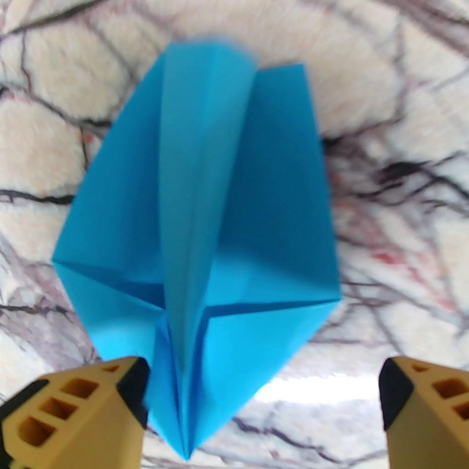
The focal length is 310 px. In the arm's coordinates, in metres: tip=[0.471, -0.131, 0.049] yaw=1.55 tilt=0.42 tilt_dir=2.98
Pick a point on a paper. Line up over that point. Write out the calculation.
Paper: at (212, 305)
Spot straight below the gripper: (245, 334)
Offset right in the picture ≈ -0.013 m
Offset up in the picture ≈ 0.012 m
Picture right, in the arm's axes = (cos(yaw), sin(yaw)) = (cos(1.55), sin(1.55)) = (0.021, 1.000)
Picture up, in the arm's axes = (-sin(yaw), cos(yaw)) = (-1.000, 0.021)
Move = offset right × picture right + offset up × picture up = -0.013 × (0.021, 1.000) + 0.012 × (-1.000, 0.021) = (-0.012, -0.013) m
New position = tip + move = (0.471, -0.131) + (-0.012, -0.013) = (0.459, -0.144) m
Length of the move = √((-0.012)² + (-0.013)²) = 0.018 m
Lined up before the move (within 0.02 m)? 0.018 < 0.02, so yes
